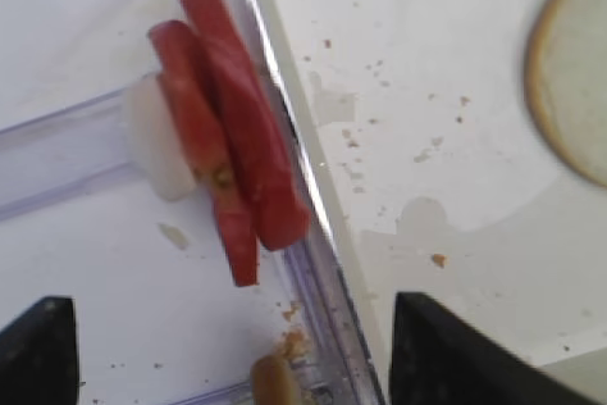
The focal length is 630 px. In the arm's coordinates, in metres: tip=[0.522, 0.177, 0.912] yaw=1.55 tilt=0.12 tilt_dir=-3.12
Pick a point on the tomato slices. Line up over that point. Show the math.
Tomato slices: pixel (229, 172)
Where the gripper would land: (232, 218)
Offset right in the picture ≈ -0.001 m
Offset up in the picture ≈ 0.014 m
Picture right, in the arm's axes = (cos(yaw), sin(yaw)) = (cos(1.55), sin(1.55)) = (0.021, 1.000)
Picture up, in the arm's axes = (-sin(yaw), cos(yaw)) = (-1.000, 0.021)
Move = offset right × picture right + offset up × picture up = -0.001 × (0.021, 1.000) + 0.014 × (-1.000, 0.021) = (-0.014, -0.001) m
New position = tip + move = (0.522, 0.177) + (-0.014, -0.001) = (0.508, 0.176) m
Length of the move = √((-0.014)² + (-0.001)²) = 0.014 m
Already lined up (within 0.02 m)? 0.014 < 0.02, so yes
